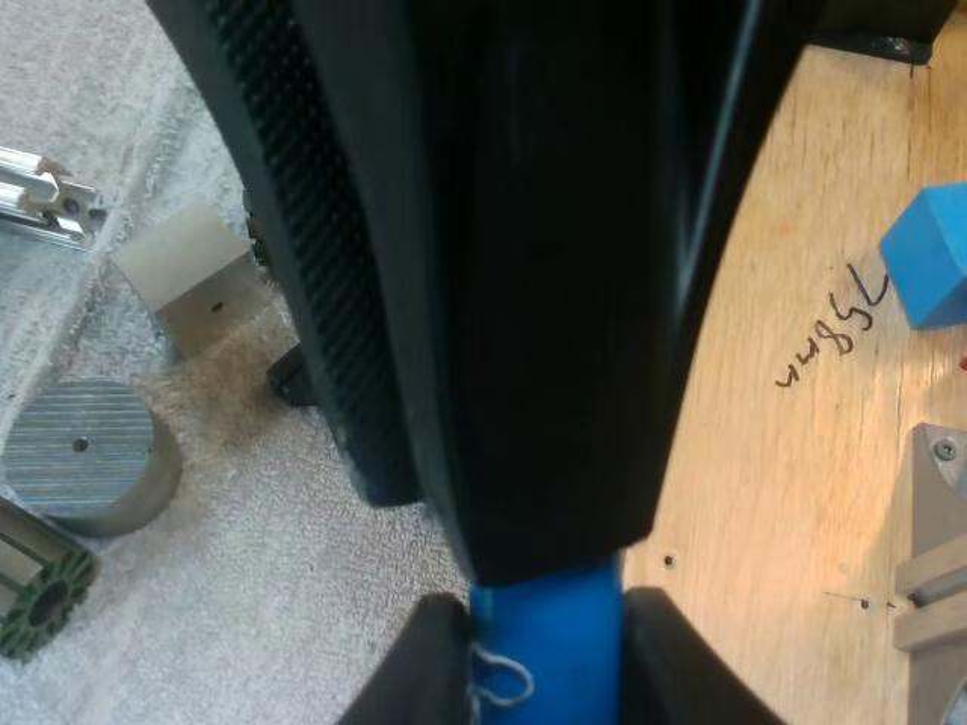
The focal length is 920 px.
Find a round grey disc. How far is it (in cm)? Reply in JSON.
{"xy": [92, 461], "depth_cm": 29.7}
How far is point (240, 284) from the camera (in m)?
0.329
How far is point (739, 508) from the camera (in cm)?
32.4
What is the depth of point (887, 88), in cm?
39.7
